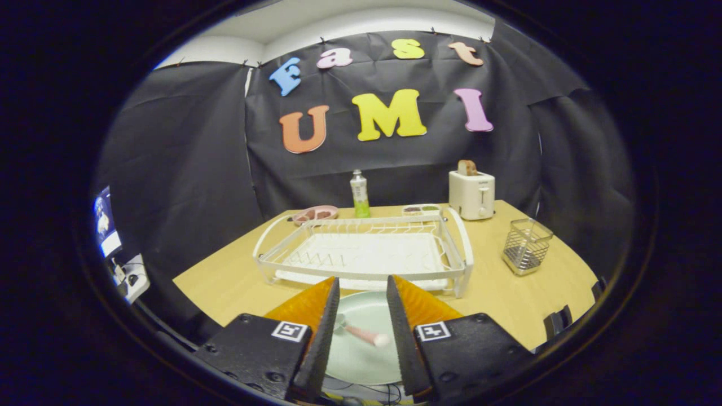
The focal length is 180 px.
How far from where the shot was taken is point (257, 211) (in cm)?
100.1

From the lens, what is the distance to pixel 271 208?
1018 millimetres

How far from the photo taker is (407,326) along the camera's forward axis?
7.2 centimetres

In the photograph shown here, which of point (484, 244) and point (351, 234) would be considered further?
point (351, 234)

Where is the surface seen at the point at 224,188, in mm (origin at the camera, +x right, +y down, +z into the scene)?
(-785, -122, 768)

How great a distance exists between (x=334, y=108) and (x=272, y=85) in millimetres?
558

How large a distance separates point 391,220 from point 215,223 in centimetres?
89.9

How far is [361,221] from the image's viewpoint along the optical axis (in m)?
0.534

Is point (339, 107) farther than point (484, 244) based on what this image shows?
Yes

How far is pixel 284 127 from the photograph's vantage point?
88.9cm

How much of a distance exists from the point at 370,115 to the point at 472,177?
0.614 m

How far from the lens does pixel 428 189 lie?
865 millimetres

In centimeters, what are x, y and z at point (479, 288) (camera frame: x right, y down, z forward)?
(21.1, 17.4, 25.4)

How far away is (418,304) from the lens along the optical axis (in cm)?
9.7

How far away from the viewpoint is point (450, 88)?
0.684 metres

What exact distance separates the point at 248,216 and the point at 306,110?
795 millimetres

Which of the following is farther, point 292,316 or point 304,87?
point 304,87

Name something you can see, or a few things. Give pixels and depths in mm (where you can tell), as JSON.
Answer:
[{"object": "green bottle", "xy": [359, 194], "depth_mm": 684}, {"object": "pink divided dish", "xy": [316, 213], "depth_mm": 788}, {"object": "small tray", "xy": [421, 209]}, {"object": "pale green plate", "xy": [364, 316], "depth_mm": 240}, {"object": "white dish rack", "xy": [367, 250], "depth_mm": 471}, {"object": "white toaster", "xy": [472, 194], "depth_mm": 527}]
